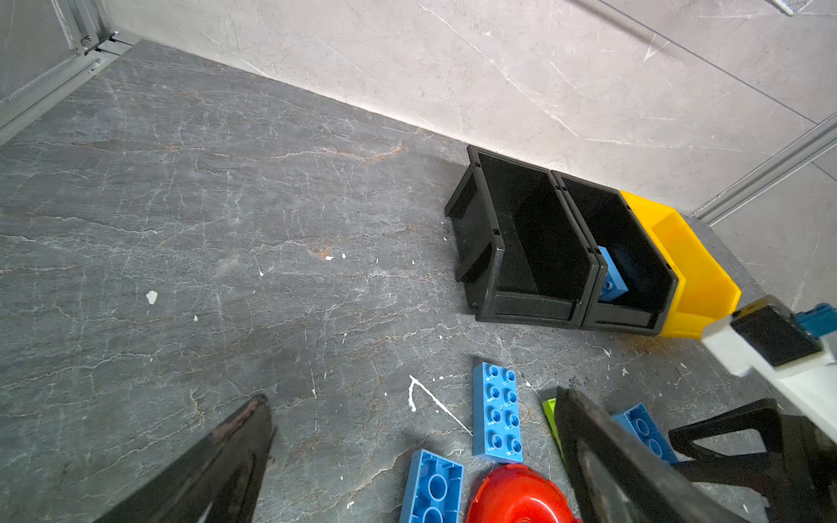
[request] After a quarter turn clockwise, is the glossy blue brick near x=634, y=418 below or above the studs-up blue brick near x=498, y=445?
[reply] below
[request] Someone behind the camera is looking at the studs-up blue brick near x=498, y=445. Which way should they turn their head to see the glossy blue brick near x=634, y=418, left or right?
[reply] right
